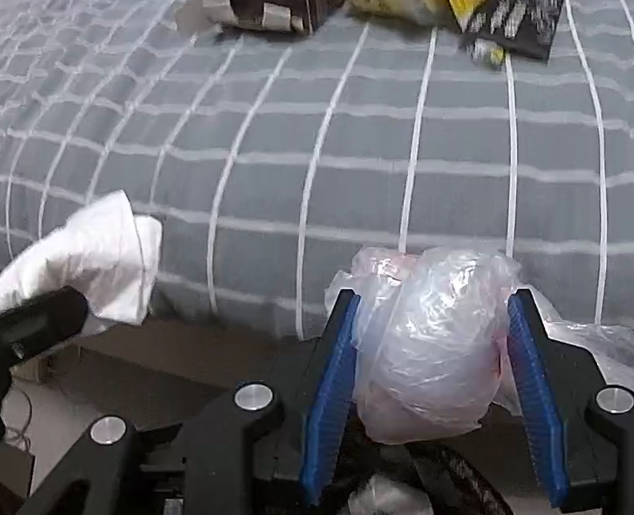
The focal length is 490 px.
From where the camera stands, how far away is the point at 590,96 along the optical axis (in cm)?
23.7

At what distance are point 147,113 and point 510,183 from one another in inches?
9.24

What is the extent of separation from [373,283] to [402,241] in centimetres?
11.0

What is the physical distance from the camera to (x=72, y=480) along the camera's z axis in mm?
65

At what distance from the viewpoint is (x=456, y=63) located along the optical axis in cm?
27.7

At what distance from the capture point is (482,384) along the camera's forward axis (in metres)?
0.11

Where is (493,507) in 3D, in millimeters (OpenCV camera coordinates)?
(133, 217, 362)

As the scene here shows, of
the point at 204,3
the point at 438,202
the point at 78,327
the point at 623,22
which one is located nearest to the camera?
the point at 78,327

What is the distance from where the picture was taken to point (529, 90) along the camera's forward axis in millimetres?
247

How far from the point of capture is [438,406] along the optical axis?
10.7 cm

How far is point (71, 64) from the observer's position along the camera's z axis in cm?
37.3

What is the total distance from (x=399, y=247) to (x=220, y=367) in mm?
250

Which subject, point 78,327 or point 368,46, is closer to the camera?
point 78,327

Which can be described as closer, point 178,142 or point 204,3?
point 178,142

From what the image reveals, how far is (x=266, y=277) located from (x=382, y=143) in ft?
0.29

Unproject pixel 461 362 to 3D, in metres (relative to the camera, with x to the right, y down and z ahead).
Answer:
(0.031, 0.024, 0.106)

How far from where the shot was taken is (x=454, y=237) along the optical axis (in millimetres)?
220
